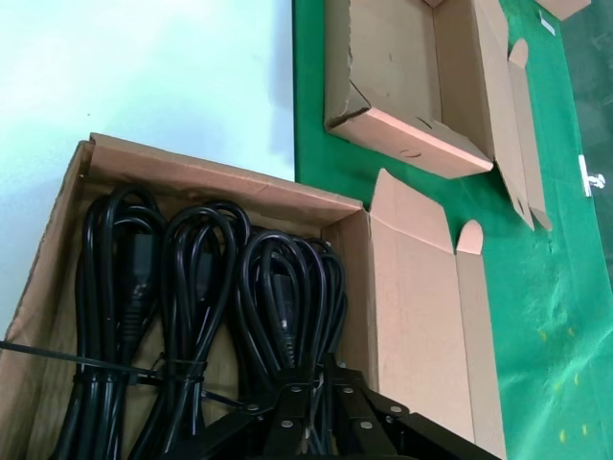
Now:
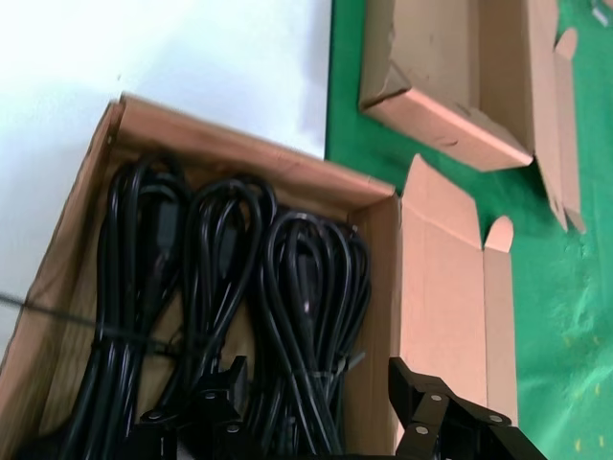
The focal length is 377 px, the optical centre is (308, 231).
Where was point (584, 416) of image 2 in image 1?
[566, 406]
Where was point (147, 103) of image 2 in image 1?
[115, 141]
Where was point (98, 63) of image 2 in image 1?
[66, 103]
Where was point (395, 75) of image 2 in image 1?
[356, 95]
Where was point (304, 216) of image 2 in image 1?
[276, 236]
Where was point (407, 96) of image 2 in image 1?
[368, 114]
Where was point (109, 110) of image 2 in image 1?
[79, 151]
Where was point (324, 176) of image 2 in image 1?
[293, 196]
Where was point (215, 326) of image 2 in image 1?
[195, 350]
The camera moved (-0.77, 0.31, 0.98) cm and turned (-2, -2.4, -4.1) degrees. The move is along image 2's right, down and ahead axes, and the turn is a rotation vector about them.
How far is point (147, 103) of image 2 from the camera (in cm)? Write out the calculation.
In image 1: (115, 141)
Lens distortion: small
Corrected for the turn = (115, 141) rotated by (2, 2.4, 4.1) degrees = (140, 116)
Disparity in y = 116 - 103 = 13 px
Pixels from centre = 116 - 231 = -115 px
Depth = (focal length * move down - pixels from centre * move ahead) / disparity = (377 * 0.31 - (-115) * 0.98) / 13 = (116.87 - (-112.7)) / 13 = 229.57 / 13 = 17.7 cm
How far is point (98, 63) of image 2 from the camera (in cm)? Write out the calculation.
In image 1: (66, 103)
Lens distortion: small
Corrected for the turn = (66, 103) rotated by (2, 2.4, 4.1) degrees = (95, 75)
Disparity in y = 75 - 63 = 12 px
Pixels from centre = 75 - 231 = -156 px
Depth = (focal length * move down - pixels from centre * move ahead) / disparity = (377 * 0.31 - (-156) * 0.98) / 12 = (116.87 - (-152.88)) / 12 = 269.75 / 12 = 22.5 cm
